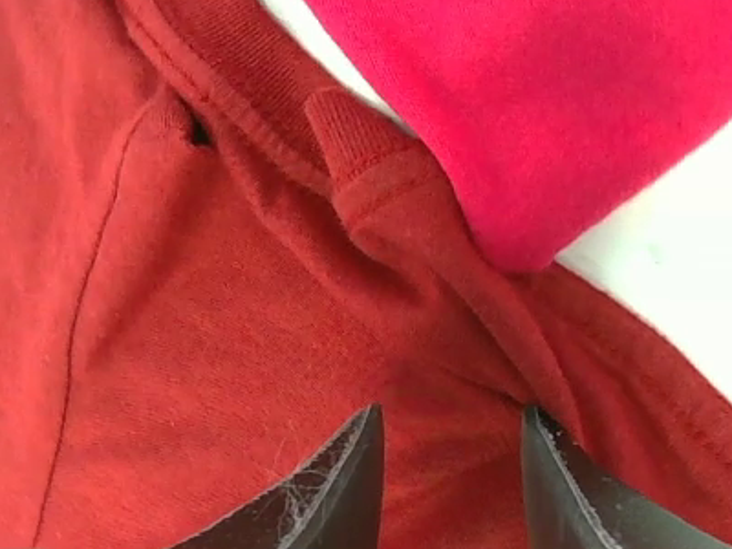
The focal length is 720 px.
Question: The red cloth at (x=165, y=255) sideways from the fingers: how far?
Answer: left 7.1 cm

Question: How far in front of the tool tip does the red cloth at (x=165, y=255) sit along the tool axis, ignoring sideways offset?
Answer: 4.8 cm

